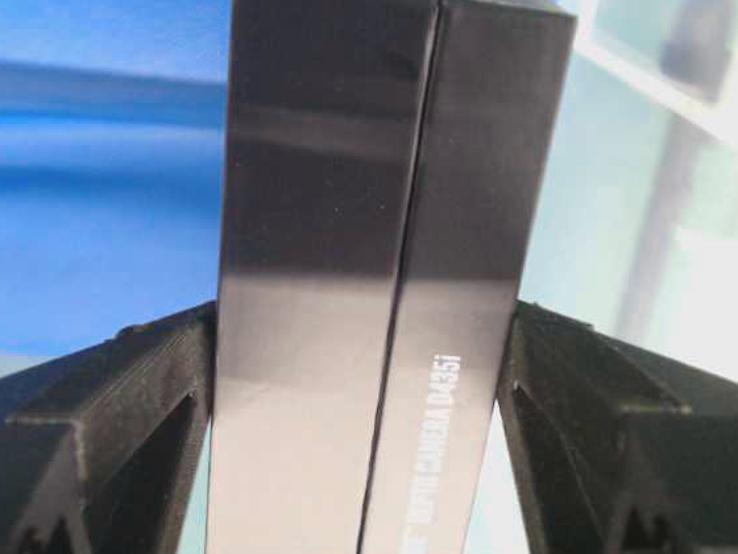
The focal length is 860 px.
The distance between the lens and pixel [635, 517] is 9.9 centimeters.
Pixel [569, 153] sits 30.4 centimeters from the camera.
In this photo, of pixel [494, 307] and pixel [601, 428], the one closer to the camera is pixel [601, 428].
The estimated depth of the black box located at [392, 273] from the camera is 13.5 centimeters.
